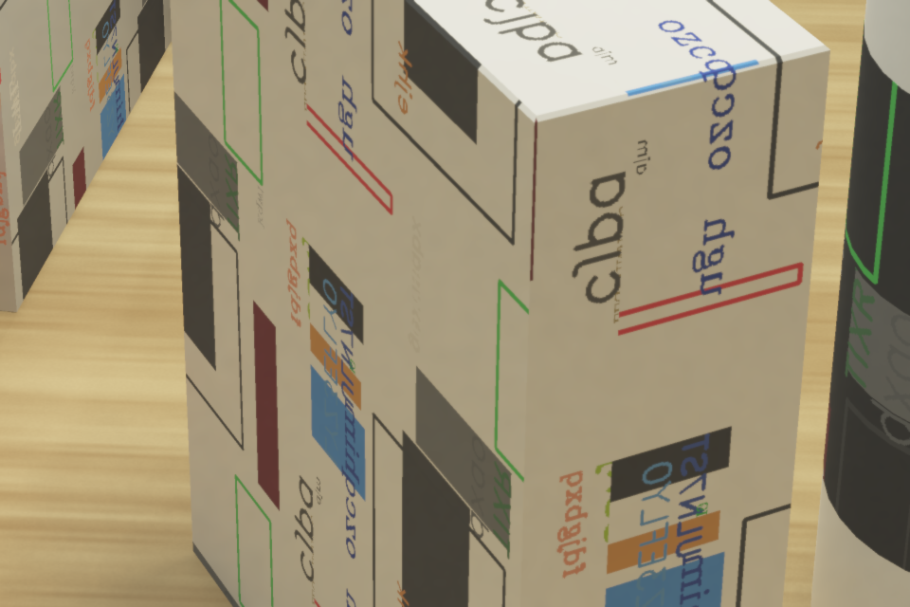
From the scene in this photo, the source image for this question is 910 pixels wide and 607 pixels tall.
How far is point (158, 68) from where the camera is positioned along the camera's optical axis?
973 mm

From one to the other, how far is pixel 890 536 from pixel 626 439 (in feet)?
0.45

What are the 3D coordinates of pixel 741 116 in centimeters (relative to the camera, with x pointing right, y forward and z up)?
(5.0, 55.7, 3.3)

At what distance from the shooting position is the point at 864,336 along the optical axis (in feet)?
2.26

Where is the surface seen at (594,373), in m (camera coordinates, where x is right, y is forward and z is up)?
(0.025, 0.571, -0.013)

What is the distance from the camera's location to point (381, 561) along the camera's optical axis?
65.3 cm

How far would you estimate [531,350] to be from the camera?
1.842 ft

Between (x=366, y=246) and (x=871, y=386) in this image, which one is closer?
(x=366, y=246)

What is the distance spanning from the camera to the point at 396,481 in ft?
2.08

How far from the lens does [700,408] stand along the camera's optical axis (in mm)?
588

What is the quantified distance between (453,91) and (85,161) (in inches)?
14.15

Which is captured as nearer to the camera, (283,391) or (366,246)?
(366,246)

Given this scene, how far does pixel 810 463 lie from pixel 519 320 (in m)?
0.26

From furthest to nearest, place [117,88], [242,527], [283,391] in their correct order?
[117,88]
[242,527]
[283,391]

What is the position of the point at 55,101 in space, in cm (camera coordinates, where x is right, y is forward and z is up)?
(-11.0, 87.0, 5.5)

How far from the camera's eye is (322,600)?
2.271ft

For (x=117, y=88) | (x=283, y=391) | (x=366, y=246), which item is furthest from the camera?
(x=117, y=88)

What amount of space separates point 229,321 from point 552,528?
0.461 ft

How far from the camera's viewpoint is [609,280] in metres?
0.56

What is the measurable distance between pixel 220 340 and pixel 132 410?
0.11 metres

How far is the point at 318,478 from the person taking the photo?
676 millimetres

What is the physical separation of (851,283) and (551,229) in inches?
6.20

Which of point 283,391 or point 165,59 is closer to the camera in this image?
point 283,391
